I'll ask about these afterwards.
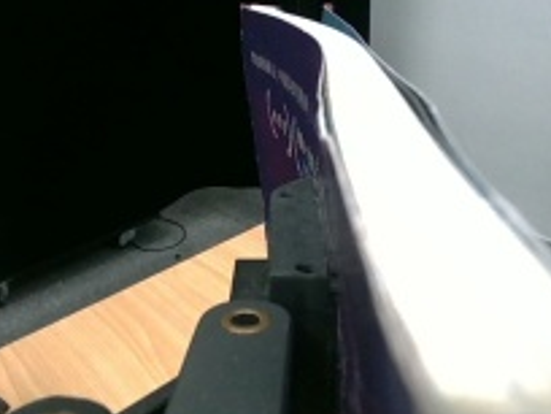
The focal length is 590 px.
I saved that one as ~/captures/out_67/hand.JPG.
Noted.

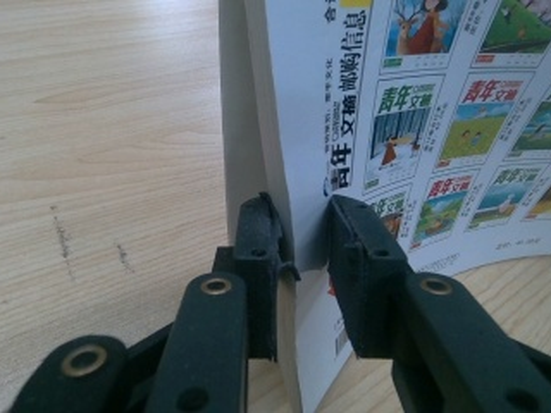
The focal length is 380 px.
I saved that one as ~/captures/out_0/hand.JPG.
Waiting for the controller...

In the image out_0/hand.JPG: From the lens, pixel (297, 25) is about 0.08 meters away.
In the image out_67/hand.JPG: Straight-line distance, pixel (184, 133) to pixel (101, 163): 0.27 meters.
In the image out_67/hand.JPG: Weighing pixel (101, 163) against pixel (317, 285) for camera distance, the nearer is pixel (317, 285).
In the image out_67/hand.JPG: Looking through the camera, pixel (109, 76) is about 1.48 meters away.
